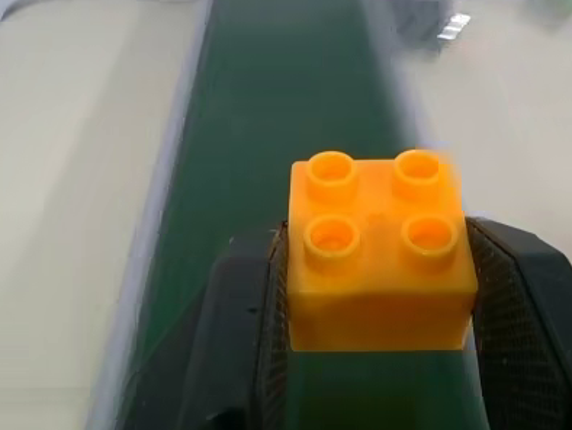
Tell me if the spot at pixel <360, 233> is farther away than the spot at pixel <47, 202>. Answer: Nope.
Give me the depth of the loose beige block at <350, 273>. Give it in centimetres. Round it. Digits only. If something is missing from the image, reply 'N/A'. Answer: N/A
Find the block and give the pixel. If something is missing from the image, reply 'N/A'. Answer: <382, 250>
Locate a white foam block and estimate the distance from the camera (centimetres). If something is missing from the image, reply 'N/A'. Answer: N/A
